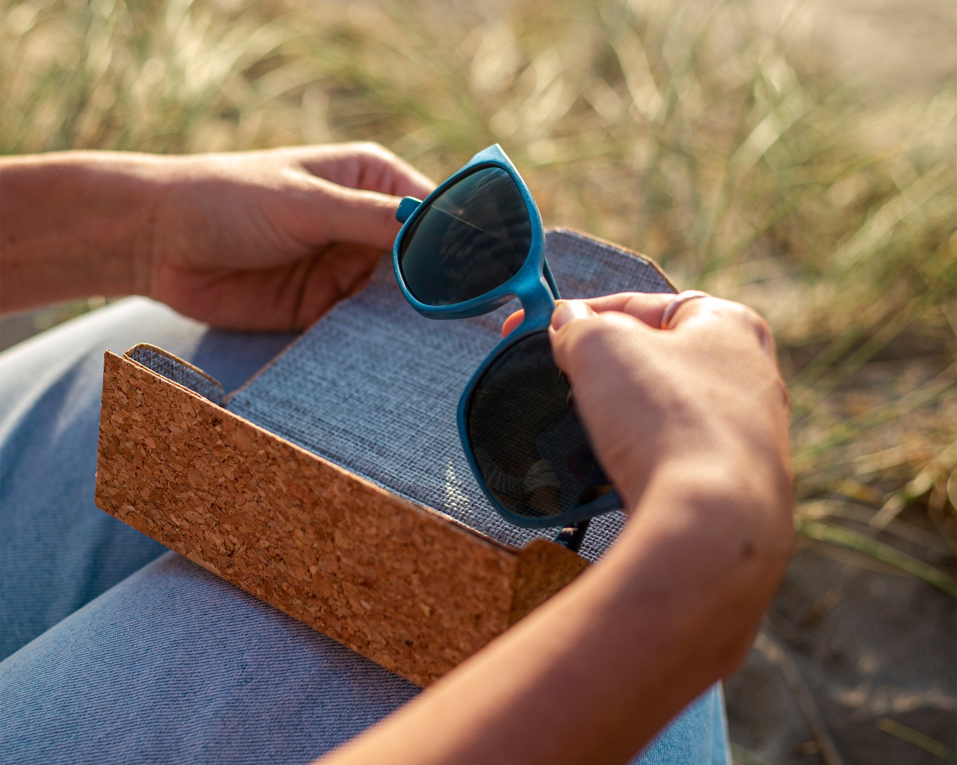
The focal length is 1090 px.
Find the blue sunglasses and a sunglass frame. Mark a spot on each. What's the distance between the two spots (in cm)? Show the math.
Blue sunglasses: pixel (521, 368), depth ≈ 35.4 cm
Sunglass frame: pixel (533, 321), depth ≈ 35.6 cm
Offset in the image plane ≈ 1.6 cm
Depth offset = 35.6 − 35.4 = 0.2 cm
Distance = √(offset in the image plane² + depth offset²) = √(1.6² + 0.2²) = 1.6 cm
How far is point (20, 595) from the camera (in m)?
0.40
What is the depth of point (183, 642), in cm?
34.7
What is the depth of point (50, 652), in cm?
35.4
